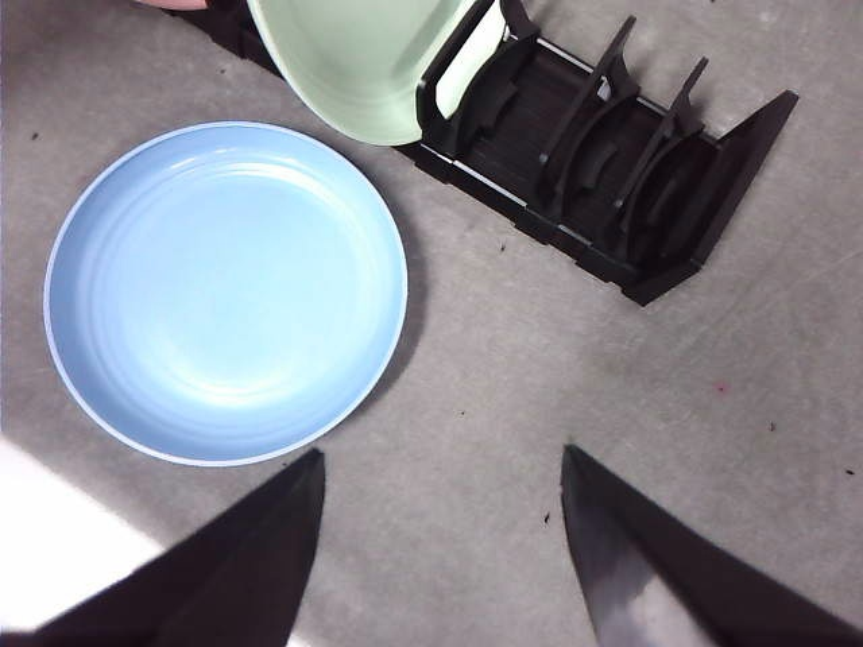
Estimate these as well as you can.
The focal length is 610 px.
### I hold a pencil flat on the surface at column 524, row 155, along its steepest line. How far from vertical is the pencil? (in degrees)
84 deg

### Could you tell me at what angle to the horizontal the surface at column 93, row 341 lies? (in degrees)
26 deg

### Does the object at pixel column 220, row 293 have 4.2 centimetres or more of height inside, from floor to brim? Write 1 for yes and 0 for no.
0

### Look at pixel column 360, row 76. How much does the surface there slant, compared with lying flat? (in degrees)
50 deg

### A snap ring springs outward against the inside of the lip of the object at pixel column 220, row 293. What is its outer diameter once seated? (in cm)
19.0 centimetres

